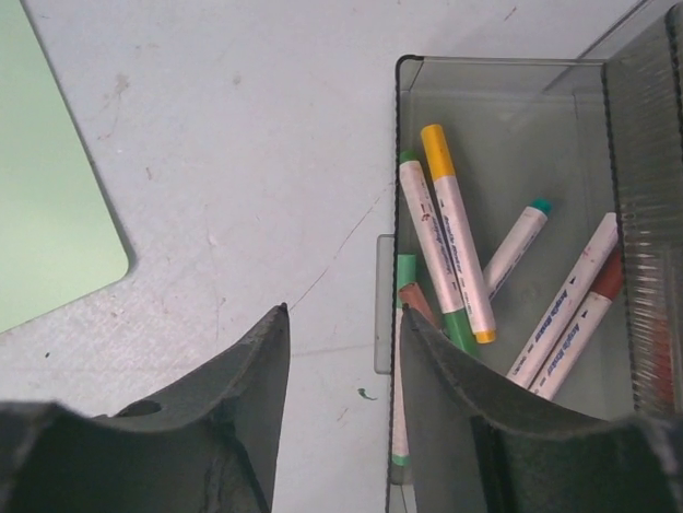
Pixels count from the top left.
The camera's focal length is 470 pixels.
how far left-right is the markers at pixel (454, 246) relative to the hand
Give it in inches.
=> The side-to-side move that centers the gripper on the markers at pixel (454, 246) is 2.3 in right.
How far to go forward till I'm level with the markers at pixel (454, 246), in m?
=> Looking down the gripper's axis, the fingertips are behind the markers at pixel (454, 246) by 0.086 m.
